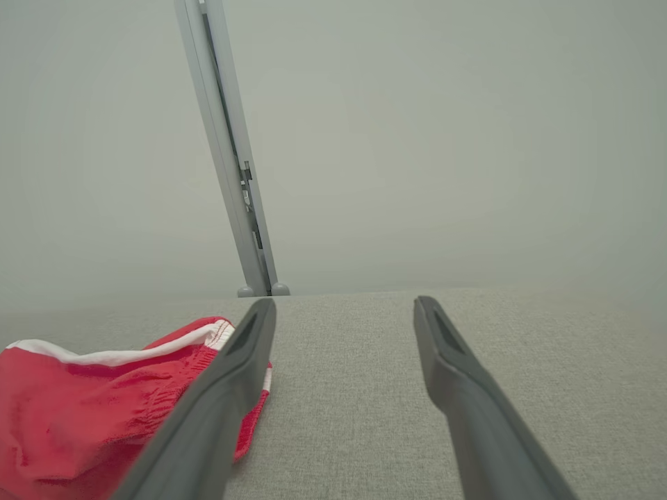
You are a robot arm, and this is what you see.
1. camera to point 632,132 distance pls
0.538 meters.
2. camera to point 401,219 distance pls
0.658 meters.
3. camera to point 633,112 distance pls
0.528 meters.
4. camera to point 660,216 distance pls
0.574 meters.
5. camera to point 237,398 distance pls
0.073 meters.
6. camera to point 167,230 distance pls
0.723 meters.
